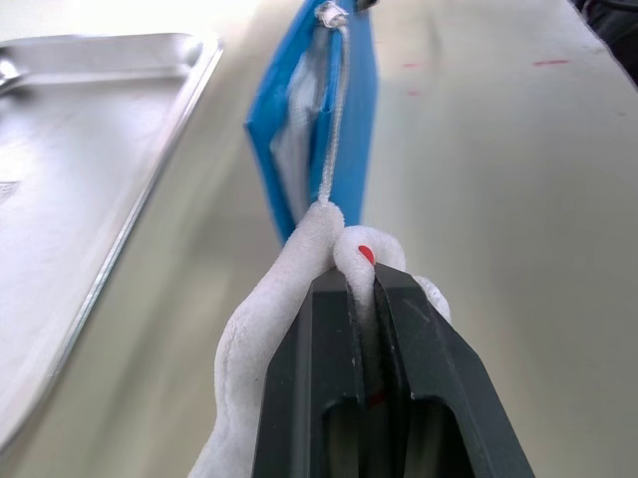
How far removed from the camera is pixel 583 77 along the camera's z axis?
0.768 feet

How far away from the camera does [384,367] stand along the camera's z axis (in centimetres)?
7.0

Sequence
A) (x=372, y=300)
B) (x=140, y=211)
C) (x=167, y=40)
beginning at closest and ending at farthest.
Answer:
(x=372, y=300) < (x=140, y=211) < (x=167, y=40)

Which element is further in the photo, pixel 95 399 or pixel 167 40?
pixel 167 40

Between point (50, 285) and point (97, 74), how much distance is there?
0.639ft

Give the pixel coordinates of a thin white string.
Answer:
[335,130]

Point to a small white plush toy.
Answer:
(300, 289)

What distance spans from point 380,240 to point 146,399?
0.11 meters

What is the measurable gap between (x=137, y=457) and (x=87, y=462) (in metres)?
0.02

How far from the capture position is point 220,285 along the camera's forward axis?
0.17 m

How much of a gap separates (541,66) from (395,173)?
0.13 m

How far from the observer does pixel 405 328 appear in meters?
0.07

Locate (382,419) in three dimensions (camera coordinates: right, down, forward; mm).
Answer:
(11, 31, 66)

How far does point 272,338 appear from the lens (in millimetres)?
84

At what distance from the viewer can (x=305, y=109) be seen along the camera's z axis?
11.1cm

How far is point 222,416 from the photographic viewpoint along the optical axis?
81 mm

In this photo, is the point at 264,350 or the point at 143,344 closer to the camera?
the point at 264,350

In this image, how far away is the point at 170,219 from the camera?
0.20 meters

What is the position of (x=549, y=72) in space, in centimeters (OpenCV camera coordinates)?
(14.4, -10.4, 24.3)
